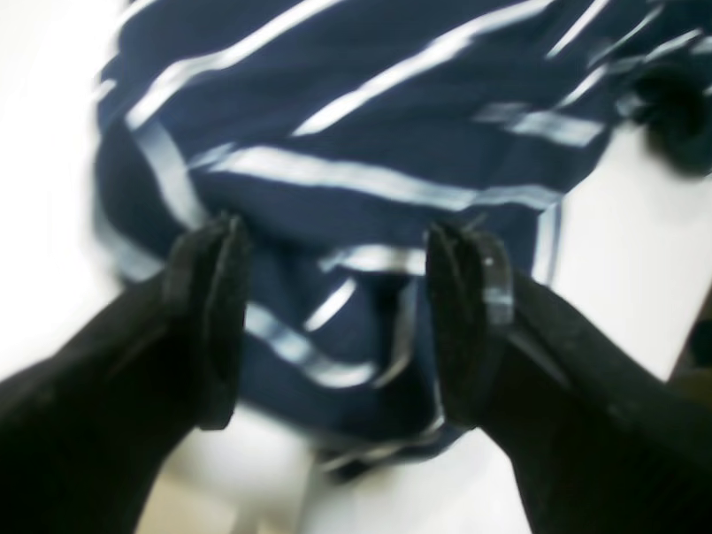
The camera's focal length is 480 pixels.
Looking through the camera, the surface at (1, 172) is about 166 millimetres away.
Taking depth into account, the surface at (22, 102) and the surface at (496, 532) are 236 millimetres apart.
Measured from the camera, the surface at (546, 526) is 75 millimetres away.
The camera depth at the surface at (496, 532) is 178 millimetres.
Measured point to point, the surface at (18, 315) and the surface at (1, 172) are 51 millimetres apart.
